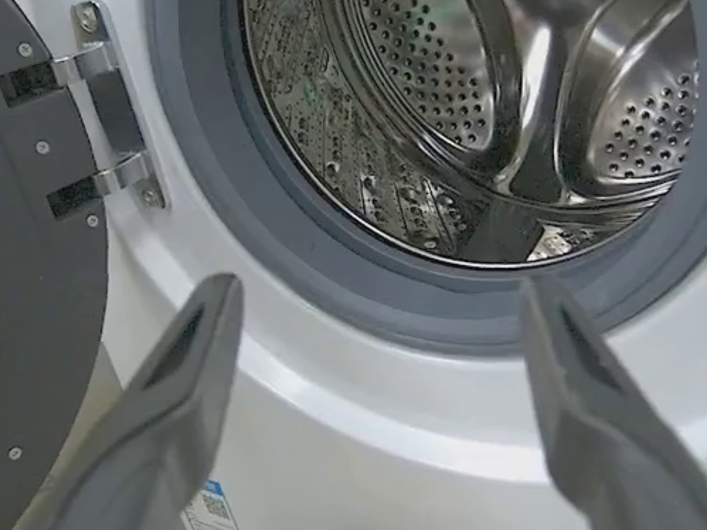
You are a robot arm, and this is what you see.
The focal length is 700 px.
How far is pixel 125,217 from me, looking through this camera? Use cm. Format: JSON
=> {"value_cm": 50.3}
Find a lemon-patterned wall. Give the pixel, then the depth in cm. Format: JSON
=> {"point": null, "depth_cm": null}
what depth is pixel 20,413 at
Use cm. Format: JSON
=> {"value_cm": 43.7}
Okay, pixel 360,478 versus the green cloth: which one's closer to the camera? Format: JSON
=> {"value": null}
